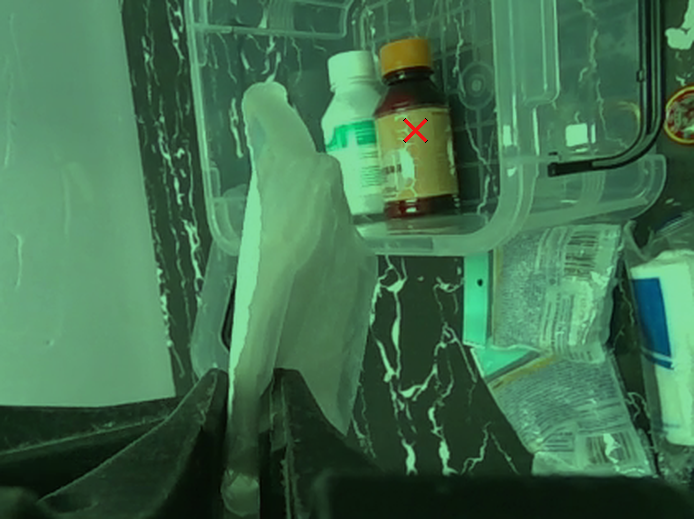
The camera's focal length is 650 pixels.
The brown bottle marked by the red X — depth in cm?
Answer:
35.5 cm.
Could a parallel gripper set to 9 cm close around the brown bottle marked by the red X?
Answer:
Yes.
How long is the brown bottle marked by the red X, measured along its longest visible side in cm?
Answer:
10.1 cm.
